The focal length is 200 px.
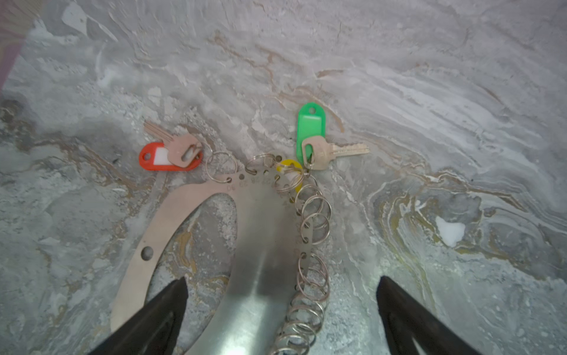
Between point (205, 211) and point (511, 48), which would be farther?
point (511, 48)

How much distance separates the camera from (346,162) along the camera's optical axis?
156 mm

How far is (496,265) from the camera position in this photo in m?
0.140

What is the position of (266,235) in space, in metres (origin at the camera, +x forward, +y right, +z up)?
(0.146, -0.011, -0.042)

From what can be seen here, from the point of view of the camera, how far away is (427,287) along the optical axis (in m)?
0.138

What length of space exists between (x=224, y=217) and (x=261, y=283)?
5.1 cm

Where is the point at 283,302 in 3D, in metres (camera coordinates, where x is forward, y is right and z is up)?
(0.138, 0.002, -0.083)

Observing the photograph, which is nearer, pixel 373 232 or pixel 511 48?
pixel 373 232

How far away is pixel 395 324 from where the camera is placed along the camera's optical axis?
0.081 meters

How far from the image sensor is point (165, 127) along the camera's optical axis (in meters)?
0.163

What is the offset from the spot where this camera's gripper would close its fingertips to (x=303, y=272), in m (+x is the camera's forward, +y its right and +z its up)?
(0.047, 0.016, -0.014)

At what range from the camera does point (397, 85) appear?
6.57 inches

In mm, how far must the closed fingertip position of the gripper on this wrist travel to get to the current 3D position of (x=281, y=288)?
52

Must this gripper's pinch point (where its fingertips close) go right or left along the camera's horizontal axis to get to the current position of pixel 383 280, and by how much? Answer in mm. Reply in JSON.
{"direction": "right", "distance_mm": 47}

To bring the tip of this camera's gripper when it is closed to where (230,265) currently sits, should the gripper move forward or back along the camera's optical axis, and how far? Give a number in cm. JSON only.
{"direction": "forward", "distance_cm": 4.9}

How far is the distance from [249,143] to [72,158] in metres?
0.143

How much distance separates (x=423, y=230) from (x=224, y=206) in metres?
0.148

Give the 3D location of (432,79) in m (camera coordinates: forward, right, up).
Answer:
(0.167, 0.128, 0.075)

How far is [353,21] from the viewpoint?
0.588ft

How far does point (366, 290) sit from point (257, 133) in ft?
0.442

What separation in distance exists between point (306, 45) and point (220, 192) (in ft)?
0.459

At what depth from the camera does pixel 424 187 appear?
0.151 metres

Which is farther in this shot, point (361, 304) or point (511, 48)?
point (511, 48)

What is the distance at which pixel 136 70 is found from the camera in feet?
0.568

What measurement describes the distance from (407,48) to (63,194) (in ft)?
0.994
